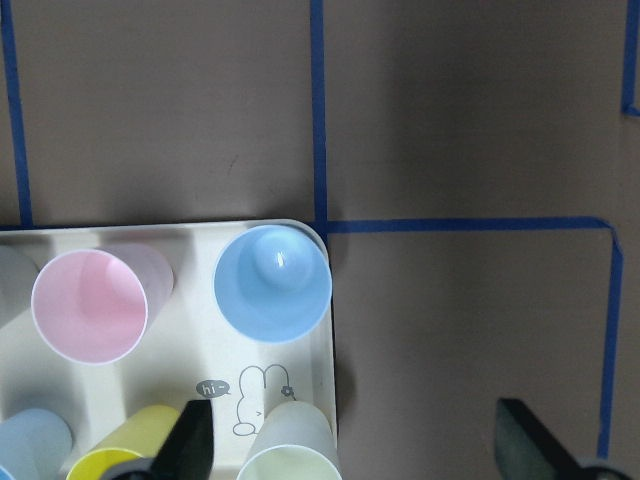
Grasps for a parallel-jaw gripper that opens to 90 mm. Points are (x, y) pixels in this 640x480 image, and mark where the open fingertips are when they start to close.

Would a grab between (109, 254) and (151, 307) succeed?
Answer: No

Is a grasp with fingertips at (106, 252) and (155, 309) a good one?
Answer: No

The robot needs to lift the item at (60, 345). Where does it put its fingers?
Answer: [[84, 238], [152, 342]]

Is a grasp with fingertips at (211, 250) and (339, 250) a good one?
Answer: Yes

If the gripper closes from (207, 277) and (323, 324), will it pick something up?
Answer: Yes

